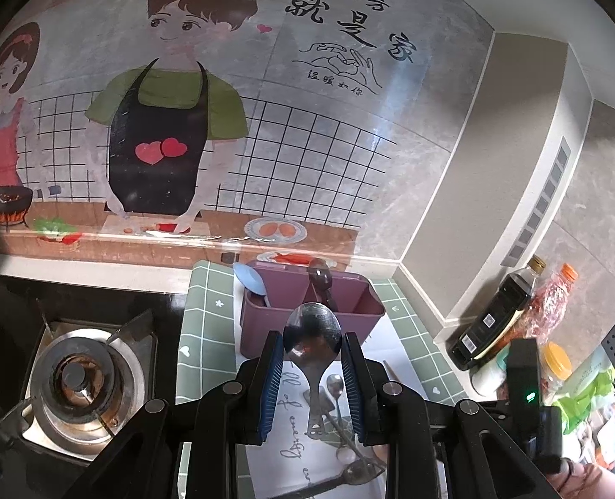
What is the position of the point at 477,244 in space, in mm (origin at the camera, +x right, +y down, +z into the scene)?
(313, -14, 408)

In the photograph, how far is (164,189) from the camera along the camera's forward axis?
0.37 m

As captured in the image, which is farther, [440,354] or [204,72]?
[440,354]

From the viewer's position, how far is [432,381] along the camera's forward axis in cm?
37.7

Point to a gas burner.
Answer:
(76, 385)

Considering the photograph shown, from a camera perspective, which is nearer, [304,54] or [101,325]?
[101,325]

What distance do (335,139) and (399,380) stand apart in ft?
1.35

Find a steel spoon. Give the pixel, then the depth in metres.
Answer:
(312, 337), 0.112 metres

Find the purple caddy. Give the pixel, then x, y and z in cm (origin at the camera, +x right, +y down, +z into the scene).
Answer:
[352,318], at (5.8, 8.8, 32.1)

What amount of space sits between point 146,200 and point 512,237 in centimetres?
64.8

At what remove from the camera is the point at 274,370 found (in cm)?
9.3

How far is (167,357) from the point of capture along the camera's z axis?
0.29 m

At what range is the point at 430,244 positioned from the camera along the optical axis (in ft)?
1.72

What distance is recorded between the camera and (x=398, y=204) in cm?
51.2

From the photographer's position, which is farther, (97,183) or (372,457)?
(97,183)

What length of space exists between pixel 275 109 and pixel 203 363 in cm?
37.4

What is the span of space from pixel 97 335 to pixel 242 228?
0.996 feet

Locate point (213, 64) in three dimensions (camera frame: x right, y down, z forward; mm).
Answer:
(-133, -268, 286)

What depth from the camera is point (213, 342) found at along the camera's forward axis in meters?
0.33

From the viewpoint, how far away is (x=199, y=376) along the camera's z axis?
10.94 inches
